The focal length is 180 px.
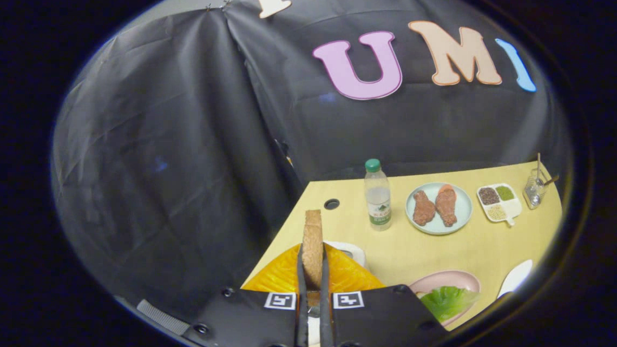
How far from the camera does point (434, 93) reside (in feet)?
1.51

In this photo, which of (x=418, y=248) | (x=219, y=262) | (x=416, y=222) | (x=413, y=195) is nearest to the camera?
(x=418, y=248)

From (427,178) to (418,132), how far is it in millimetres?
208

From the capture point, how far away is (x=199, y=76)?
454mm

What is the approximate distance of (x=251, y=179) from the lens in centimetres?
71.2

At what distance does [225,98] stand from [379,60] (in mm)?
592

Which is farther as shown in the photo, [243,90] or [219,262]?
[243,90]

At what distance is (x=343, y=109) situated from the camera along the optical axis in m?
0.65

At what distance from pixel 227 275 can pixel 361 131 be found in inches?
35.05

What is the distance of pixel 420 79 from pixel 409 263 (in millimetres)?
662

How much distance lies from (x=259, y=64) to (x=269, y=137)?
387mm

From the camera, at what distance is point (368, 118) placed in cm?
63.5

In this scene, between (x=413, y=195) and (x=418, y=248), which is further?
(x=413, y=195)

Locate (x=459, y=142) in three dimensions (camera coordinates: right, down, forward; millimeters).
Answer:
(601, -147, 510)

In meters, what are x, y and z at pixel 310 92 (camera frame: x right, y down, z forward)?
(0.005, -0.374, 0.652)

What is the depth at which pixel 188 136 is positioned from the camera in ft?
1.56

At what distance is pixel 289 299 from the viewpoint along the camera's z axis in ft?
0.20

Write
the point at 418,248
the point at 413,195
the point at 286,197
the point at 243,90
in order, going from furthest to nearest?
the point at 286,197, the point at 243,90, the point at 413,195, the point at 418,248

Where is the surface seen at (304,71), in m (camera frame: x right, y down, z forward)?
(-0.018, -0.470, 0.606)

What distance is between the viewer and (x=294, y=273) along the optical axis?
0.09m

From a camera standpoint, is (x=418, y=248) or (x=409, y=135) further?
(x=409, y=135)

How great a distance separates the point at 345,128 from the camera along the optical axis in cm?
69.1

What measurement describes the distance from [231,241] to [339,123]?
69.7 centimetres
